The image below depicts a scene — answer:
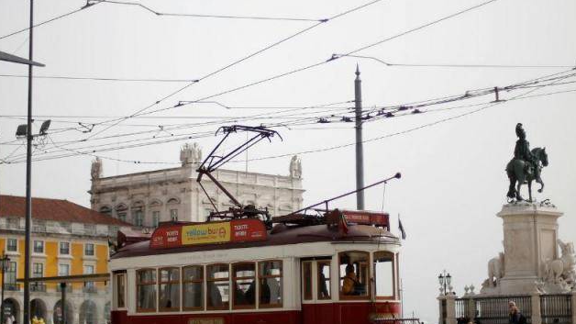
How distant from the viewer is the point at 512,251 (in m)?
40.2

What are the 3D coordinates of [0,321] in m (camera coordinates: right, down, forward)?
(-18.56, 10.31, 74.41)

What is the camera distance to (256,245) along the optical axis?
1985cm

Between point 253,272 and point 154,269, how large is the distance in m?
2.64

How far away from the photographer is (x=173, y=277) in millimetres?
21267

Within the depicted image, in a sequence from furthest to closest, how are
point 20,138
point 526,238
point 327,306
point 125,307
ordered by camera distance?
point 526,238
point 20,138
point 125,307
point 327,306

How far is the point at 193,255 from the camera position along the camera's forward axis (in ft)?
68.1

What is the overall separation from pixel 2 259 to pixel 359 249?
121 ft

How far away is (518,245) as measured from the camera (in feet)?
131

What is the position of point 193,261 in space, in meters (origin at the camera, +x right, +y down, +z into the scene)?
(-1.70, 1.78, 20.79)

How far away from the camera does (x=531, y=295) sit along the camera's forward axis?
127 ft

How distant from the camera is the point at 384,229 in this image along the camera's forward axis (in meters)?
20.0

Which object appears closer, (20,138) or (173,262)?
(173,262)

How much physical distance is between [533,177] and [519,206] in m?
1.78

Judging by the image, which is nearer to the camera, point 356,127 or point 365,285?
point 365,285

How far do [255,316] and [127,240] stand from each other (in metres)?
4.42

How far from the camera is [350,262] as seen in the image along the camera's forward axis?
19.2 metres

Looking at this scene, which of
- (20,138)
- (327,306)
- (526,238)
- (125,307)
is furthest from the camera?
(526,238)

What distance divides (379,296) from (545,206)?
22387mm

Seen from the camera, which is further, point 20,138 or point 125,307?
point 20,138

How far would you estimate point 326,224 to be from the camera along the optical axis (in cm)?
1961

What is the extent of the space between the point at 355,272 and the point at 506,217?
2193 centimetres

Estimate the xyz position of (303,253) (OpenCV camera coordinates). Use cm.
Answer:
(25, 151, 1918)
